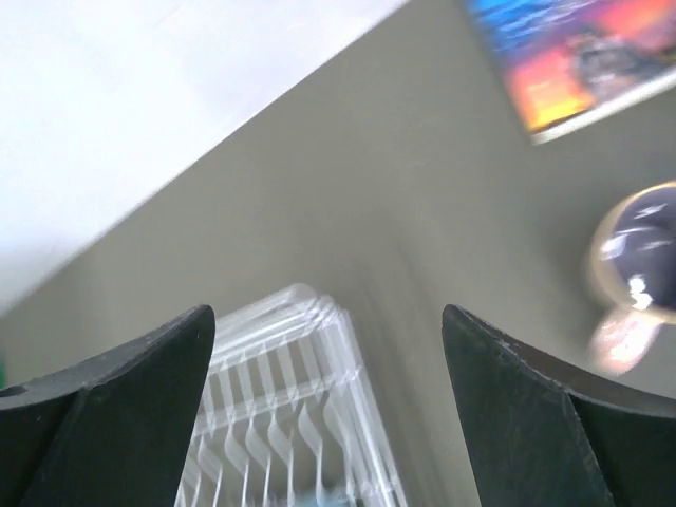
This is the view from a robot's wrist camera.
> From the camera's point of view, which is nearer: point (242, 108) or point (397, 437)? Tell me briefly.
Point (397, 437) sits closer.
> Point (453, 469) is how far from the camera in mm? Tell me briefly.
Maybe 390 mm.
> Taking 900 mm as the threshold, is point (27, 81) beyond it from the camera? Yes or no?
no
> Camera-wise, point (110, 162) or point (123, 268), which is closer? Tell me briefly.
Point (110, 162) is in front.
> Point (417, 244): less than 800 mm from camera? Yes or no?
yes
